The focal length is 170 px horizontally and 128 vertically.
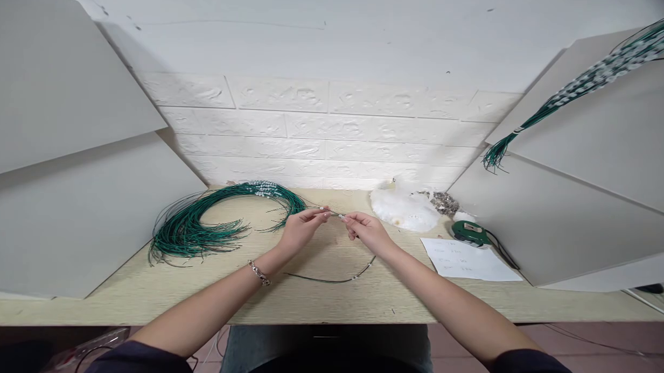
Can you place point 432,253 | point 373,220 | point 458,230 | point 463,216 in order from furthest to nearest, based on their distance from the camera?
point 463,216
point 458,230
point 432,253
point 373,220

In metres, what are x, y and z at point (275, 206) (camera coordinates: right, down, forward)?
(-0.146, 0.068, 0.443)

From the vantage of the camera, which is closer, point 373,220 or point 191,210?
point 373,220

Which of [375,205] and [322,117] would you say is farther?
[375,205]

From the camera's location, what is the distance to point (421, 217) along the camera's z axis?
0.429 m

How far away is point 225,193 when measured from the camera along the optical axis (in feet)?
1.551

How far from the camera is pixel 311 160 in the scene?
478 mm

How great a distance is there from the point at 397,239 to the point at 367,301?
6.81 inches

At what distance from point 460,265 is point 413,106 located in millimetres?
444

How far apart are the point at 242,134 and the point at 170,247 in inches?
13.83

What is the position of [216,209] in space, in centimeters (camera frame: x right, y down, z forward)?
(-29.6, 8.0, 43.7)

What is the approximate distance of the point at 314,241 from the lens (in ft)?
1.207

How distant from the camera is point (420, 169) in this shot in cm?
50.9

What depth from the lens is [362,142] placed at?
0.437m

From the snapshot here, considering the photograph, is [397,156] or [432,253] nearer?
[432,253]

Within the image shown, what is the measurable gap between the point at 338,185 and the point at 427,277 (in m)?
0.370

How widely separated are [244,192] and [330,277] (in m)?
0.358

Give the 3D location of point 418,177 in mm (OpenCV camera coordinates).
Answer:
(267, -37, 533)

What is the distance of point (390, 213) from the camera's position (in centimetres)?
43.0

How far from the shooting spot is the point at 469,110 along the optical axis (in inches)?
14.90

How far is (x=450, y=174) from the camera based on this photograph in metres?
0.527

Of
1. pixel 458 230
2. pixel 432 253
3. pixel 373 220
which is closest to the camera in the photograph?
pixel 373 220

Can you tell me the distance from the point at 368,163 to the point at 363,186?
0.109 metres
